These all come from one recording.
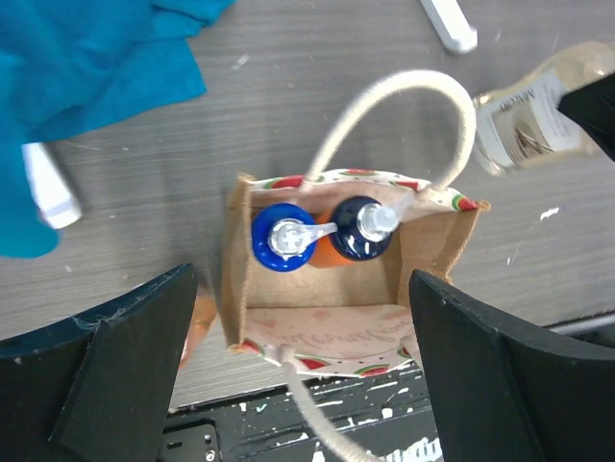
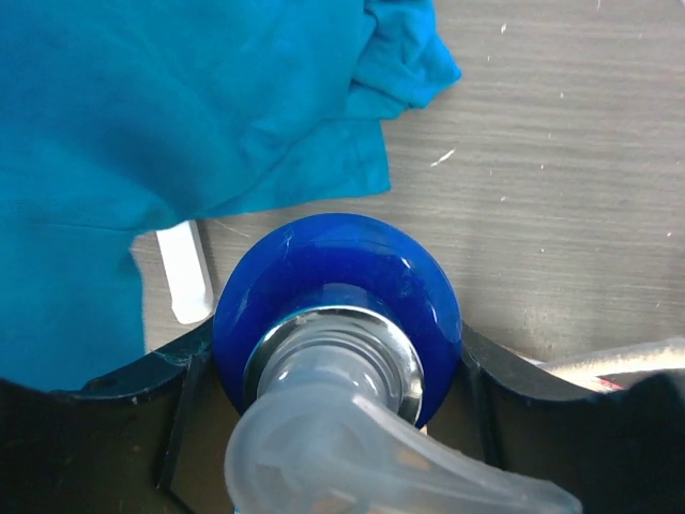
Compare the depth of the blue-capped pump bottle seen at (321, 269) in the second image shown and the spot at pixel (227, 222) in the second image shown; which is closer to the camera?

blue-capped pump bottle seen at (321, 269) in the second image shown

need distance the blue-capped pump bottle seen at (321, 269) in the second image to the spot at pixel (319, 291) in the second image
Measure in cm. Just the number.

0.7

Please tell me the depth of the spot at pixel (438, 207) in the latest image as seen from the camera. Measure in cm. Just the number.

35.8

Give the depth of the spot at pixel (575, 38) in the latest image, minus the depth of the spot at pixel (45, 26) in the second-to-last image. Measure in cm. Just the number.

9.1

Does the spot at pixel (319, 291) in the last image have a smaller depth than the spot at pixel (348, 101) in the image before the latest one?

yes

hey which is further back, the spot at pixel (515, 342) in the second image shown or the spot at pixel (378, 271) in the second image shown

spot at pixel (515, 342) in the second image shown

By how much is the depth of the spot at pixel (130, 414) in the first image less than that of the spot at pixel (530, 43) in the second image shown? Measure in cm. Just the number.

26.1

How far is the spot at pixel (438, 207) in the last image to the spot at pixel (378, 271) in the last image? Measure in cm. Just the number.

27.0

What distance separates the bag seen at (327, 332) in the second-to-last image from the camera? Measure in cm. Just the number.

37.7

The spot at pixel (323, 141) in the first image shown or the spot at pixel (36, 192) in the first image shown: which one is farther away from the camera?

spot at pixel (323, 141) in the first image shown

